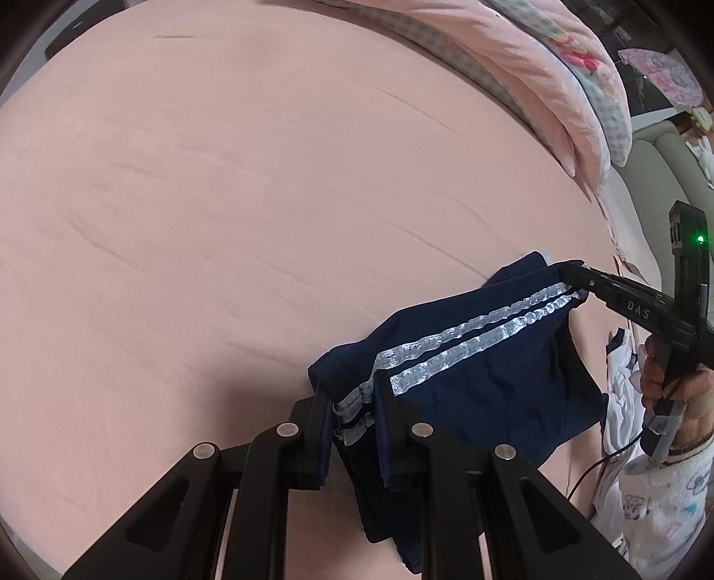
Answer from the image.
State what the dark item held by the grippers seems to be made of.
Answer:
Soft fabric
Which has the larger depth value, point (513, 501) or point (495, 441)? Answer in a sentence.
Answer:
Given point (513, 501) and point (495, 441), the farther one from the lens is point (495, 441).
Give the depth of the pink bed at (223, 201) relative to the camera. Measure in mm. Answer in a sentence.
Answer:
The image puts the pink bed at (223, 201) at a depth of 161 mm.
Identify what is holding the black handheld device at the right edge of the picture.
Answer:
It is a person's hand.
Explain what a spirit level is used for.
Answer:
A spirit level is used to check whether a surface is perfectly horizontal or vertical.
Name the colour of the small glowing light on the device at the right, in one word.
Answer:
Green
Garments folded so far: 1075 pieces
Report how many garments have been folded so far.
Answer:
1075 pieces
